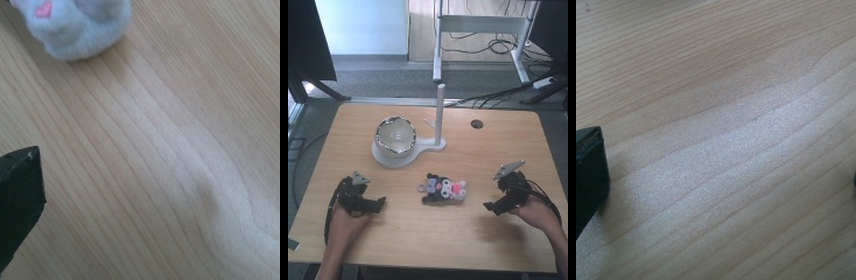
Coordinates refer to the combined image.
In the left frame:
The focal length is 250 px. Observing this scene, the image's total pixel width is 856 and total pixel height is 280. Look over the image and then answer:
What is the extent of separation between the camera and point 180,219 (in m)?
0.136

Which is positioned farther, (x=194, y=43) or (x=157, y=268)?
(x=194, y=43)

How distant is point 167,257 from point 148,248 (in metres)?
0.011

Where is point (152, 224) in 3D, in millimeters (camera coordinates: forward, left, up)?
(136, -7, -45)

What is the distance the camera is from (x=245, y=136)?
0.486 ft

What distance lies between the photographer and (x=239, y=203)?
139 millimetres

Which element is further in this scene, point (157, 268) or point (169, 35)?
point (169, 35)

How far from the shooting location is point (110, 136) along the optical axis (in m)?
0.146

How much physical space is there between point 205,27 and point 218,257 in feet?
0.457

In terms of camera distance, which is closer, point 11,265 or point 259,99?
point 11,265

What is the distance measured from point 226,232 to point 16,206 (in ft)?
0.355

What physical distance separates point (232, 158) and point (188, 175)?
2.8cm

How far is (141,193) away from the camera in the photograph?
5.48 inches

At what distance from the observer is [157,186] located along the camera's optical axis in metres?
0.140

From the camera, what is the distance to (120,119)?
0.149 m

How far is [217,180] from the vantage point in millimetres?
142

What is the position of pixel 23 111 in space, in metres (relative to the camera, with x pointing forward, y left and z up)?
(0.148, 0.068, 0.017)
